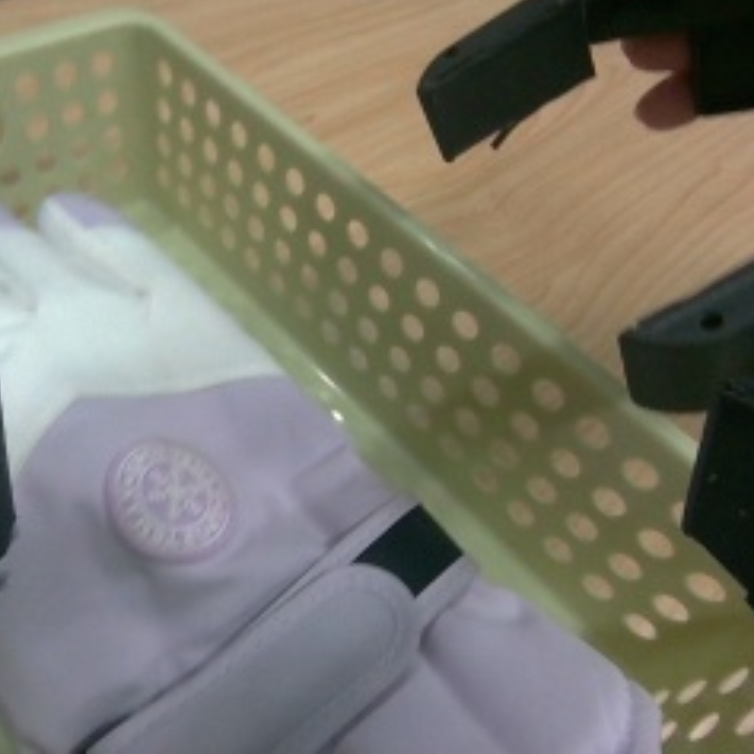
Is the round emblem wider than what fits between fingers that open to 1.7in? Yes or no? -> No.
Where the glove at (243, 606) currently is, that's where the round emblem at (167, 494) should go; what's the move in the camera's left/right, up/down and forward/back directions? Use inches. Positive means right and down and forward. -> [+0.7, +0.9, -0.3]
